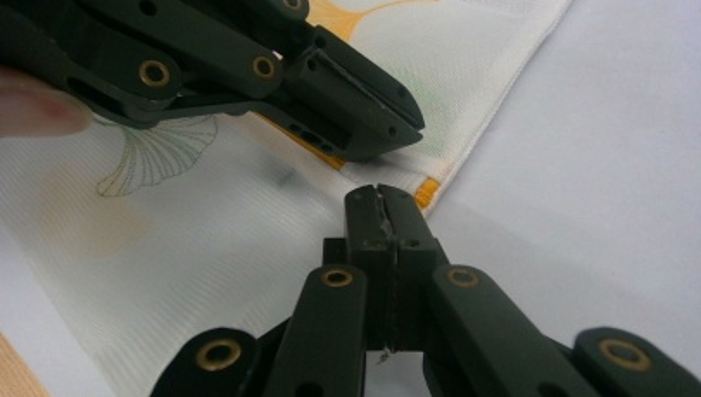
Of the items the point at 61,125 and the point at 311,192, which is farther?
the point at 311,192

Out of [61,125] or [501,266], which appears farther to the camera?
[501,266]

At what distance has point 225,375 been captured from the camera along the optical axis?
0.049 meters

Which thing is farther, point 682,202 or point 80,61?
point 682,202

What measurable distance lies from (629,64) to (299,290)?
0.124 m

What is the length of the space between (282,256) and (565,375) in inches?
3.33

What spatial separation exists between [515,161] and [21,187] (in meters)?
0.183

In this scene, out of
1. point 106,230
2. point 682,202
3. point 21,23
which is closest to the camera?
point 21,23

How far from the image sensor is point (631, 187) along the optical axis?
0.105m

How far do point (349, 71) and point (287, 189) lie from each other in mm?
47

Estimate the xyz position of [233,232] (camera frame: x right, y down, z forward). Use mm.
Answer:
(-38, 11, 122)

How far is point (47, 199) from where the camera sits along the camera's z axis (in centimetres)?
14.1

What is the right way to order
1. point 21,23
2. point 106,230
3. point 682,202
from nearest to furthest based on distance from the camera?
point 21,23, point 682,202, point 106,230

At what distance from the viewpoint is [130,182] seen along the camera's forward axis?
0.137m

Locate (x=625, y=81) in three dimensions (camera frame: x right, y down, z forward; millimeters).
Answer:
(85, -36, 116)

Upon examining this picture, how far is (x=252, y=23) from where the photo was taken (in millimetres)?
89

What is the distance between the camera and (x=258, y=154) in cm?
12.9

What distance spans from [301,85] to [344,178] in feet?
0.125

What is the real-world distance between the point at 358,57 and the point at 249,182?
57mm

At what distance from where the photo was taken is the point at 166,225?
128mm

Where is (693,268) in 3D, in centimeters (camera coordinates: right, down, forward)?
(8.7, 1.8, 9.6)

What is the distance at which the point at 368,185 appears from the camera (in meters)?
0.103

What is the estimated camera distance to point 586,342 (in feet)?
0.174
